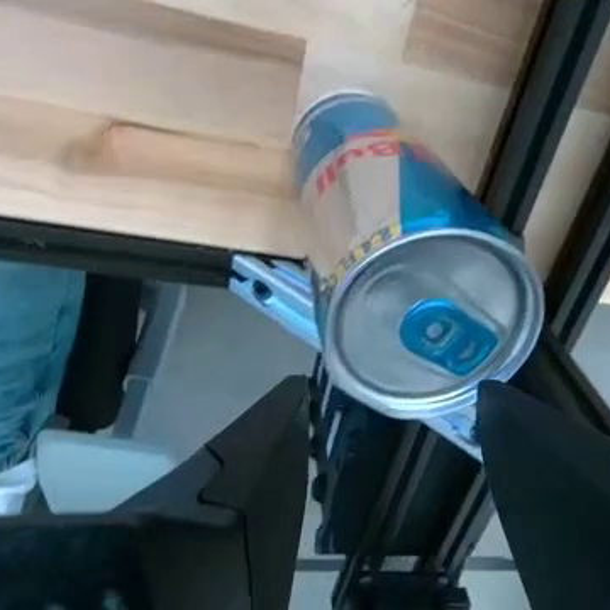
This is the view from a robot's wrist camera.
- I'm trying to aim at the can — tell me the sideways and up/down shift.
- Right: 0.2 inches; up: 0.6 inches.
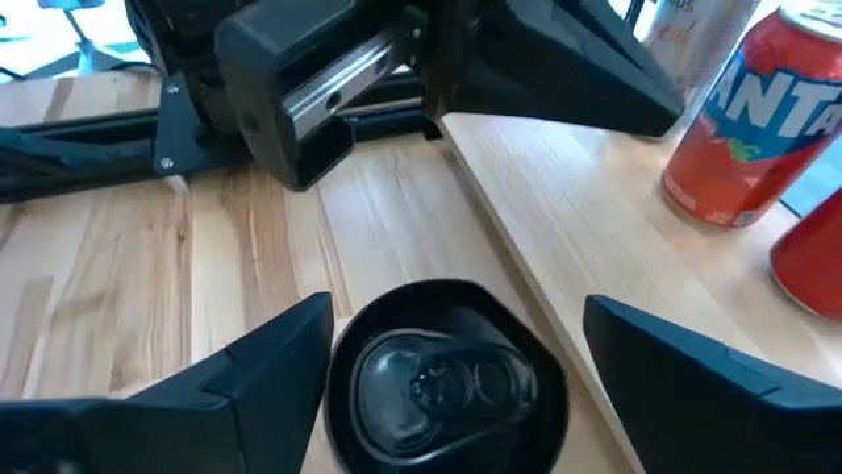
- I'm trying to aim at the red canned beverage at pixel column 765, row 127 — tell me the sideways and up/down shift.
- Right: 6.5 inches; up: 1.3 inches.
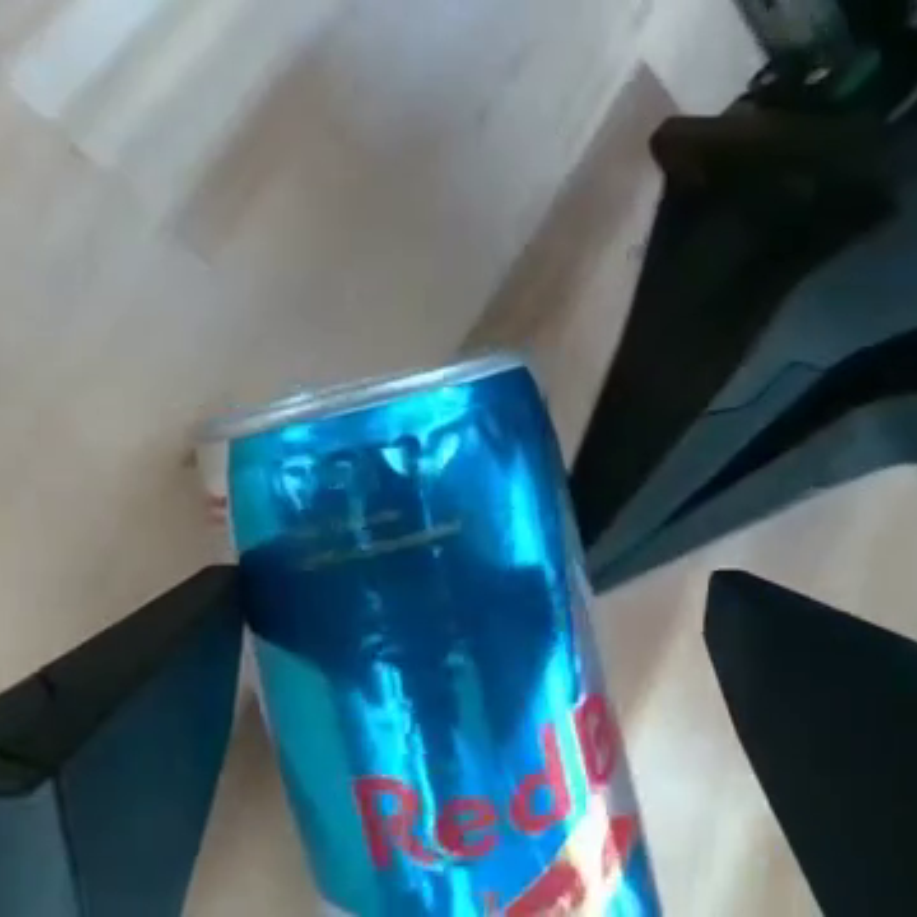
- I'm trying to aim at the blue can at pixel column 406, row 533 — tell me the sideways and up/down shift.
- Left: 0.5 inches; up: 0.6 inches.
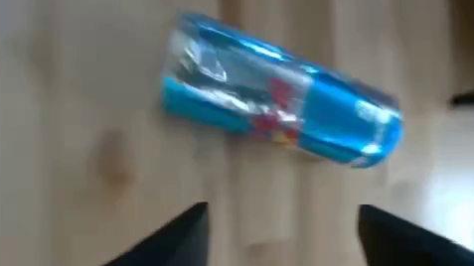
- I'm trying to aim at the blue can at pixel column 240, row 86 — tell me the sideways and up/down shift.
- Left: 0.8 inches; up: 1.4 inches.
